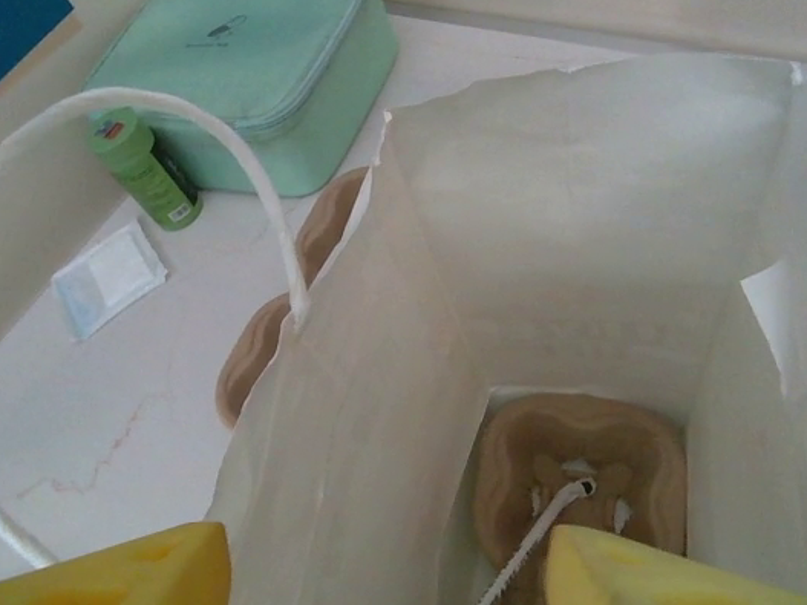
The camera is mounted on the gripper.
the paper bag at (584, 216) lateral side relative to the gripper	right
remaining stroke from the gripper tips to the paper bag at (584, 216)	130mm
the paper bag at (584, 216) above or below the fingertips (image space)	above
